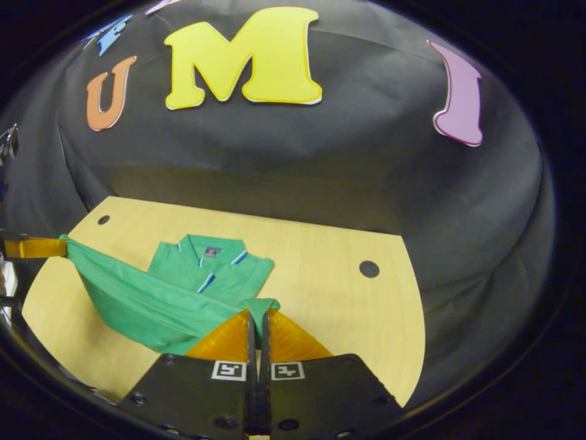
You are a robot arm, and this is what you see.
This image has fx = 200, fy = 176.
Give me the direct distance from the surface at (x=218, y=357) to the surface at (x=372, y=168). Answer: 0.366 meters.
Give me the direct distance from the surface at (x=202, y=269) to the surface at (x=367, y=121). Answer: 0.416 meters.
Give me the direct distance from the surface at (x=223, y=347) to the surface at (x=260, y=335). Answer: 0.030 meters.
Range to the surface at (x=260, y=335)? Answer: 0.100 meters.
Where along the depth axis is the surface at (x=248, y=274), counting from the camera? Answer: 0.341 meters.
